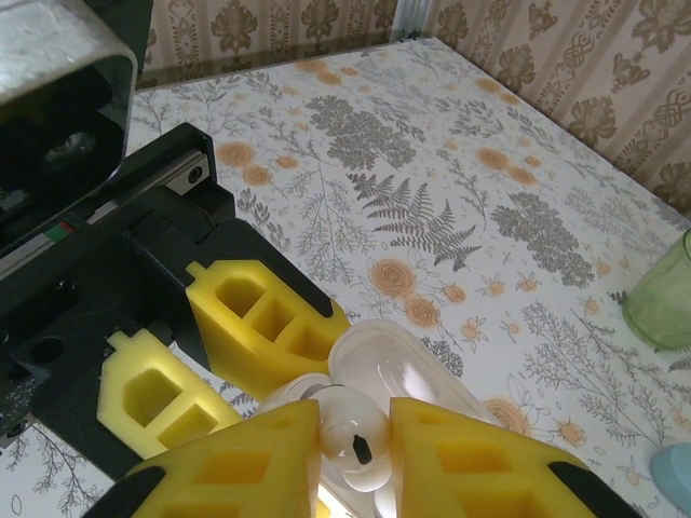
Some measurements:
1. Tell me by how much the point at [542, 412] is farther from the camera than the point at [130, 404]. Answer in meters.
Approximately 0.232 m
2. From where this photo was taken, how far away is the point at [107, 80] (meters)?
Approximately 0.059 m
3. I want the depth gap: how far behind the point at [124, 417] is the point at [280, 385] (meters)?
Approximately 0.024 m
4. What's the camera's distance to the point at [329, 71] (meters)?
Approximately 0.586 m
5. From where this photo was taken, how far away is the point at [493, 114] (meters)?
Approximately 0.582 m
